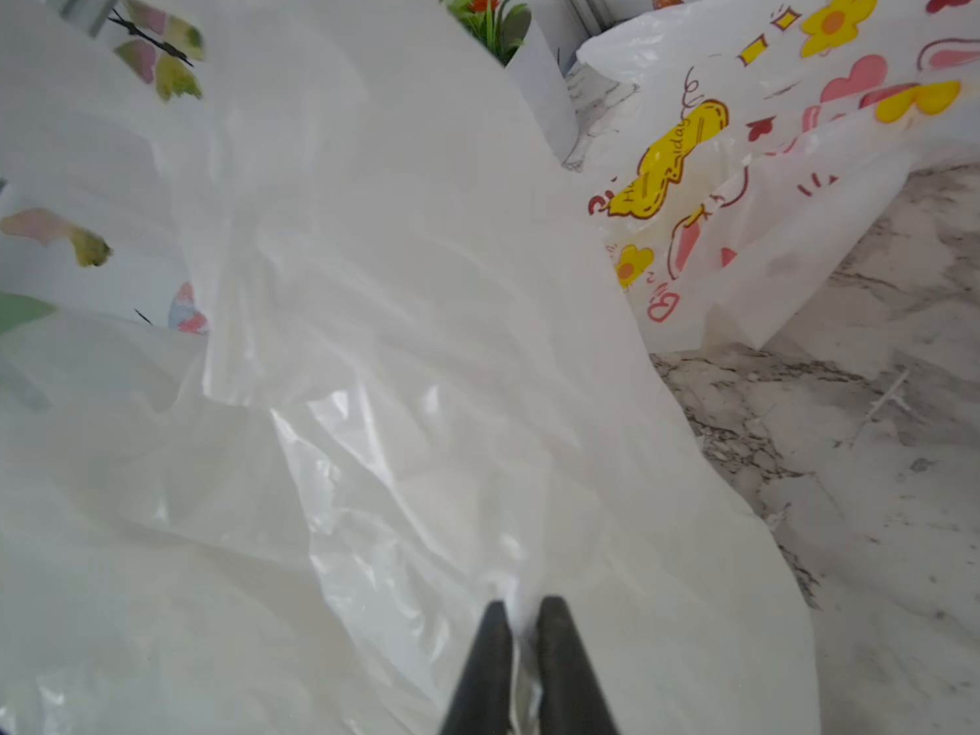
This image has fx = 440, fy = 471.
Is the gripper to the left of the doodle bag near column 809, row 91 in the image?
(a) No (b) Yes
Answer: b
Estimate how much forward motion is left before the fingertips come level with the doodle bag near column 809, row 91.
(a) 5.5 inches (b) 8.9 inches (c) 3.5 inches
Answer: b
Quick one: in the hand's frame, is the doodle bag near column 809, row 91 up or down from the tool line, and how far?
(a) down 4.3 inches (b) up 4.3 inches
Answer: b
